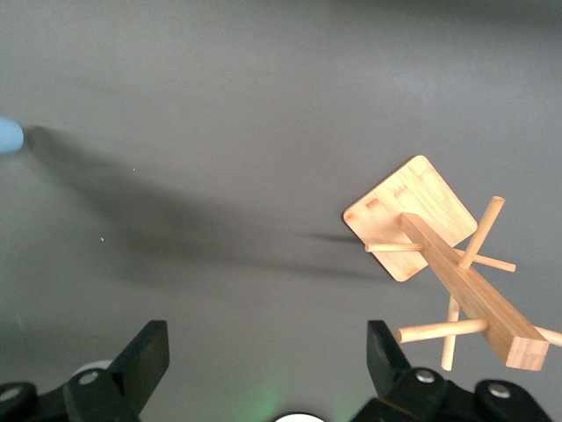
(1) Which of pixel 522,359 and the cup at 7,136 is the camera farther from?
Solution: The cup at 7,136
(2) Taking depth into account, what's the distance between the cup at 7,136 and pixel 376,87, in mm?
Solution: 603 millimetres
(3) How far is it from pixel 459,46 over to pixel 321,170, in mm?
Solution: 270 millimetres
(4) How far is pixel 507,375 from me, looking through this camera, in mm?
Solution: 615 millimetres
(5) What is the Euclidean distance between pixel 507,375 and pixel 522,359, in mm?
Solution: 485 millimetres
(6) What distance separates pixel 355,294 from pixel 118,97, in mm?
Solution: 528 millimetres
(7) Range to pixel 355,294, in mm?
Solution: 605 millimetres
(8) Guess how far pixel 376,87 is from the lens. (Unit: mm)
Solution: 519 millimetres
